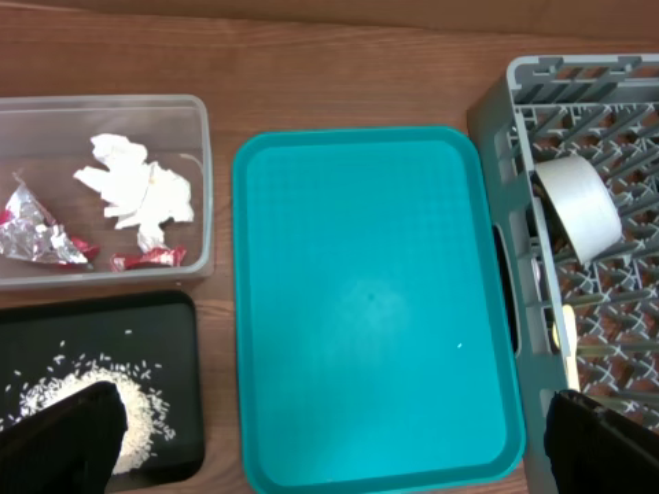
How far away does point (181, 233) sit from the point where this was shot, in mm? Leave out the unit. 521
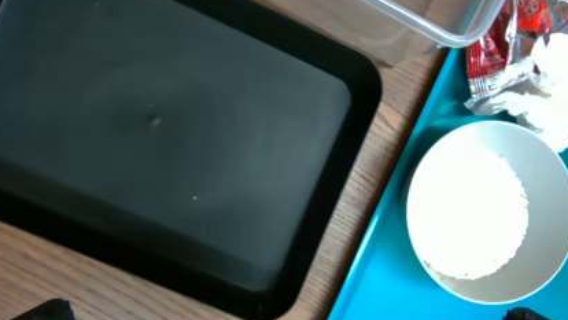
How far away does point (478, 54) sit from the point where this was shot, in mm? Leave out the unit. 312
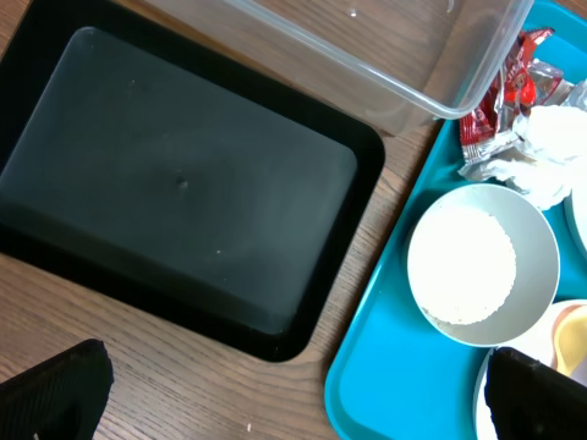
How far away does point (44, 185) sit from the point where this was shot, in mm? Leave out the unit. 305
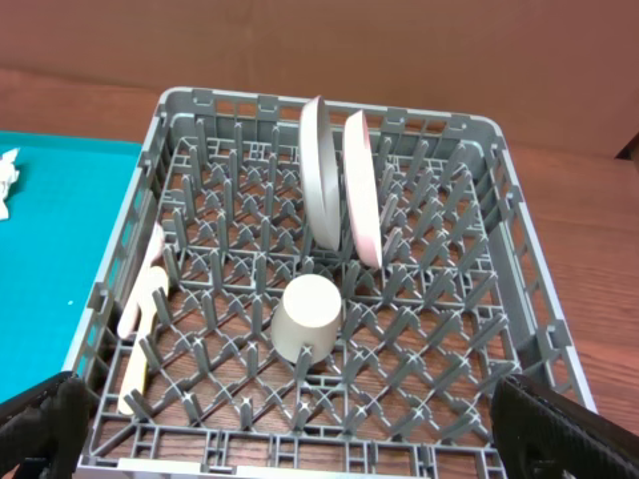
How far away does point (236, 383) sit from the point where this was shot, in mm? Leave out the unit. 469
